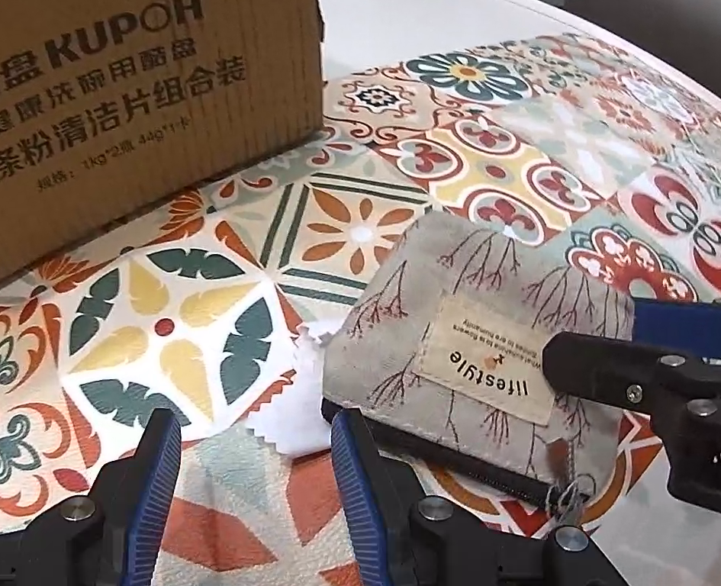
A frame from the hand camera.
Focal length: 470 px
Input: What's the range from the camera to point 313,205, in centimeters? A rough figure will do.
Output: The depth is 21 cm.
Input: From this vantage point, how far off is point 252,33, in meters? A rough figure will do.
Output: Its depth is about 0.18 m.
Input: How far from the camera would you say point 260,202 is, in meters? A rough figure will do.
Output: About 0.21 m.
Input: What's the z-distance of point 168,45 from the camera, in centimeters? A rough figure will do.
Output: 16 cm, roughly.
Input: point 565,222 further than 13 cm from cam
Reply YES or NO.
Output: YES.
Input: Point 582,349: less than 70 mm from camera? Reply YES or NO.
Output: NO.
